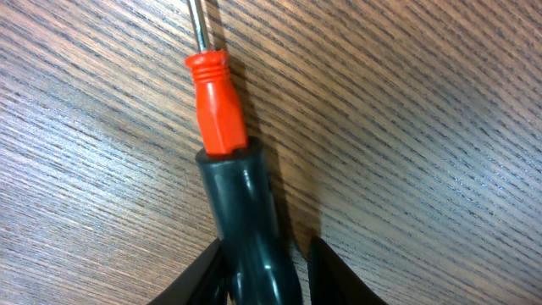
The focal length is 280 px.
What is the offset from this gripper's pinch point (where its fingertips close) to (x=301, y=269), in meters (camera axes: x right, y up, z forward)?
(0.012, -0.010, 0.007)

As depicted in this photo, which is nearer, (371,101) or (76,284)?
(371,101)

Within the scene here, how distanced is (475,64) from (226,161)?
0.073m

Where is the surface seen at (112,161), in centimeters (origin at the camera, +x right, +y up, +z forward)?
(-5.0, -0.3, 8.5)

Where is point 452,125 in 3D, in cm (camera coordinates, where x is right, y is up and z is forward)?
(5.4, 0.8, 8.1)

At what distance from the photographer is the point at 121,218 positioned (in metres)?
0.093

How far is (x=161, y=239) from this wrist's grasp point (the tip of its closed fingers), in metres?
0.038

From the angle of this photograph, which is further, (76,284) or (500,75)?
(76,284)

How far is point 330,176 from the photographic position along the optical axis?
87 millimetres

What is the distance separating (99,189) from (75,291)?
0.163 ft

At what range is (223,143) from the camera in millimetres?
72

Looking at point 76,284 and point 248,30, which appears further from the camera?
point 76,284

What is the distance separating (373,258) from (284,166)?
0.050m

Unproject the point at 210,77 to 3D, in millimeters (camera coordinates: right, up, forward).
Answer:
(-15, 19, 68)

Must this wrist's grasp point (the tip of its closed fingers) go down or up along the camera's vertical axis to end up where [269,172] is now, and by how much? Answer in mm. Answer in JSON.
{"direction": "up", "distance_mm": 28}

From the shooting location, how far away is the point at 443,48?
73 millimetres

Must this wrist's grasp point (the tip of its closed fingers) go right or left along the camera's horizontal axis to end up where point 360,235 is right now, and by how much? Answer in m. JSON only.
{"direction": "right", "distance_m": 0.032}

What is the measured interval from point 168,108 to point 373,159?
0.208 ft

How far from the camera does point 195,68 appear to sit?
0.225ft

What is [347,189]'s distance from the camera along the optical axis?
0.089m

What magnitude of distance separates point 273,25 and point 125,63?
0.041m

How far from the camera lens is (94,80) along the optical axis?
0.249 feet

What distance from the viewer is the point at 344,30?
7.1 centimetres

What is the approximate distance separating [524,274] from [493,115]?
6.9 centimetres

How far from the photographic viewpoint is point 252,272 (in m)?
0.080
